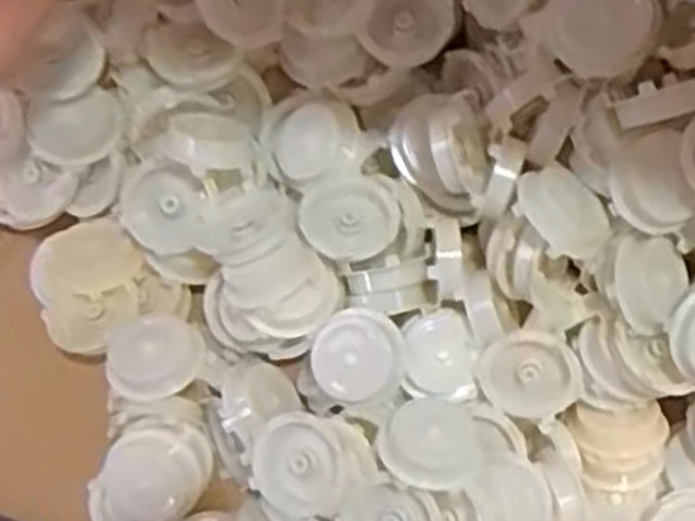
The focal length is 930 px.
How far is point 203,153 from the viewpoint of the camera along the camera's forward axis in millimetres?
546

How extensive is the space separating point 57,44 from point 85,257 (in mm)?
128

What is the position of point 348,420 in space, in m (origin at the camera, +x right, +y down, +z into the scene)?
(0.001, 0.093, 0.533)

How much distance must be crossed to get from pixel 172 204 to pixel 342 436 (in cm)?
17.7

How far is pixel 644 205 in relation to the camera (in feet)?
1.59

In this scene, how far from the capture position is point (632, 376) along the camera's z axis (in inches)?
19.52

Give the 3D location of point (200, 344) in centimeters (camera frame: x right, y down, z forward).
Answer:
(-8.6, 5.0, 55.4)

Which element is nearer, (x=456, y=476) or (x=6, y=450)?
(x=456, y=476)

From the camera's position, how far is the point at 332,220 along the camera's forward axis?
1.802ft

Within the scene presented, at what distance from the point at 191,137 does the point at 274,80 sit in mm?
88

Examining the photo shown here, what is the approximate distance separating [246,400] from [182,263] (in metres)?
0.10

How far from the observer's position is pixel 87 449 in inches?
24.68

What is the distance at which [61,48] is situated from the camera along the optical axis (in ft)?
1.88

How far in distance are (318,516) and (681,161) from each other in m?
0.28

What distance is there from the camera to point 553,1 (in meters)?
0.51

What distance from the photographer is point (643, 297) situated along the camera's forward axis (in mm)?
501

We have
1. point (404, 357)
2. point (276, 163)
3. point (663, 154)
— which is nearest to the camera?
point (663, 154)

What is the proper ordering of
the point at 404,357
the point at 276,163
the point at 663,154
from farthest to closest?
1. the point at 276,163
2. the point at 404,357
3. the point at 663,154

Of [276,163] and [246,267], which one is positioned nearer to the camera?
[246,267]

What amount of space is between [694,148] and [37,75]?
38.0 cm

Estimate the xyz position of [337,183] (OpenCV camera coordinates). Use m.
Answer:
(-0.005, -0.045, 0.560)

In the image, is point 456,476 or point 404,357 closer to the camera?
point 456,476

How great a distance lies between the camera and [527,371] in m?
0.53
